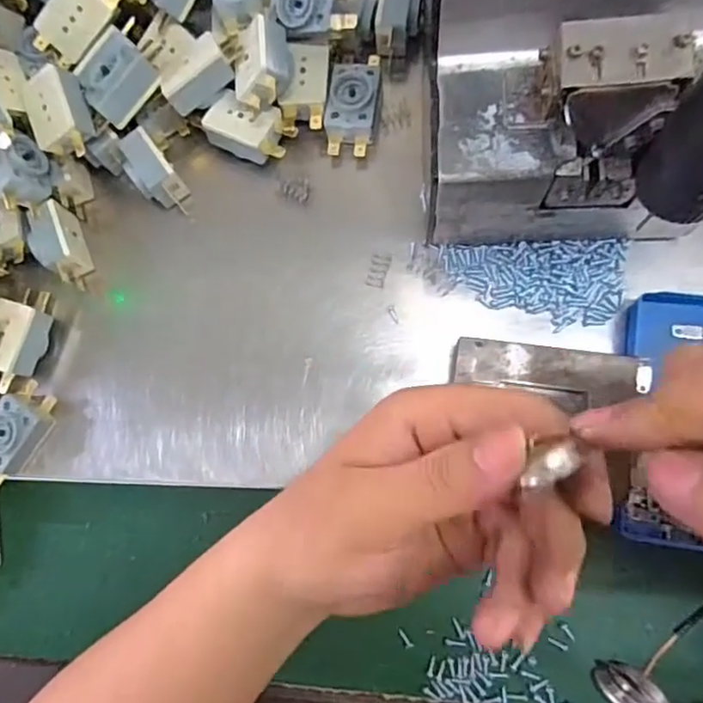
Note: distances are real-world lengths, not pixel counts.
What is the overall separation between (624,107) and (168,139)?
0.240m

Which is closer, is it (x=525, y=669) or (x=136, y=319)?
(x=525, y=669)

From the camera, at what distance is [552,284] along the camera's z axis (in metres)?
0.301

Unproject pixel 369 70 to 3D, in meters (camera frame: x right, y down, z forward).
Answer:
(0.008, -0.152, 0.318)

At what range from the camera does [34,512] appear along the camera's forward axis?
337 millimetres

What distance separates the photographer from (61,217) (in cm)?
31.7

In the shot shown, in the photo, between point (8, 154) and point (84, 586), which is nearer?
point (8, 154)

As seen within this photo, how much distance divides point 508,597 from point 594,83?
17.6 cm

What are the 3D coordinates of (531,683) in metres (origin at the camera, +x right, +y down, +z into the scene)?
(0.087, 0.163, 0.292)

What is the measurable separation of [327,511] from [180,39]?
28.3 centimetres

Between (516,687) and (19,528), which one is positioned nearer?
(516,687)

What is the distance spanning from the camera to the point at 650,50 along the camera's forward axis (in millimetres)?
209

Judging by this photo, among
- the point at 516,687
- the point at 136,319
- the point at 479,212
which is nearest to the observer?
the point at 479,212

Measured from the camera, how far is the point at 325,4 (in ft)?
0.985

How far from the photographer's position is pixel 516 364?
273mm

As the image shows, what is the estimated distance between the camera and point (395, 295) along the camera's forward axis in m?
0.311

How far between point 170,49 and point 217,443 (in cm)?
22.3

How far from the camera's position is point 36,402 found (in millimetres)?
311

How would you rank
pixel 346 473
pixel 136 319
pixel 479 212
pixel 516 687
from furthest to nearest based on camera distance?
pixel 136 319
pixel 516 687
pixel 479 212
pixel 346 473

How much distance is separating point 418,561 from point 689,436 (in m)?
0.114

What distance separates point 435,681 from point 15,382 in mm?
270

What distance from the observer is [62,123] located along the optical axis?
0.983 feet

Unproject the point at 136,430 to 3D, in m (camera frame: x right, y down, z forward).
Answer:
(-0.118, 0.043, 0.312)
